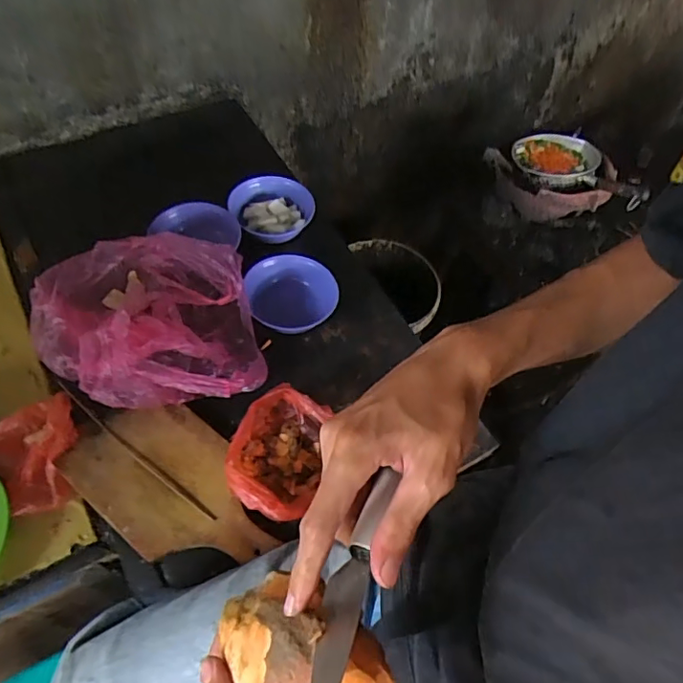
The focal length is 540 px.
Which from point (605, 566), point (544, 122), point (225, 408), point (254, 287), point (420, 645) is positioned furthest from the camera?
point (544, 122)

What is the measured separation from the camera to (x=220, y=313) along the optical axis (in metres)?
0.79

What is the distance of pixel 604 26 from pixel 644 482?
6.019 feet

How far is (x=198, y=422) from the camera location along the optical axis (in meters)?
0.72

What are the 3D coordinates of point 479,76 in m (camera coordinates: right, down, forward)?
(0.390, -0.749, 1.517)

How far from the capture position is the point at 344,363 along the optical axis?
837 mm

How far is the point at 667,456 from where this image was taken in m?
0.24

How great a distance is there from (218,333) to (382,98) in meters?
0.92

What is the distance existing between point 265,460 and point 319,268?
332mm

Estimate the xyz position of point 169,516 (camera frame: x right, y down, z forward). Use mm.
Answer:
(-208, 212, 652)

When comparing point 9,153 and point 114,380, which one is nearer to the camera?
point 114,380

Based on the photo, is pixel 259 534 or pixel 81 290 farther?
pixel 81 290

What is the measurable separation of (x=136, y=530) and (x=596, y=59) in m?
1.89

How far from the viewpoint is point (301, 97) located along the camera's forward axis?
127.6 cm

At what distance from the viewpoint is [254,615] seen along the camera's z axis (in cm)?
29.2

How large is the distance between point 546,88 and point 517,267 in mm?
671

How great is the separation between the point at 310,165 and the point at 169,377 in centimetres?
90.5

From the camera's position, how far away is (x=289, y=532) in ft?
2.13

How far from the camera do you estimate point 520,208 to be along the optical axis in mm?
1362

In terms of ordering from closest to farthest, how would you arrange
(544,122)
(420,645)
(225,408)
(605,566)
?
(605,566)
(420,645)
(225,408)
(544,122)

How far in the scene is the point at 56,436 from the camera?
683 mm

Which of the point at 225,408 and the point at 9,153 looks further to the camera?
the point at 9,153

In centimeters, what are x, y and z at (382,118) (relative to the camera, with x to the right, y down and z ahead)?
(10.9, -60.1, 144.6)
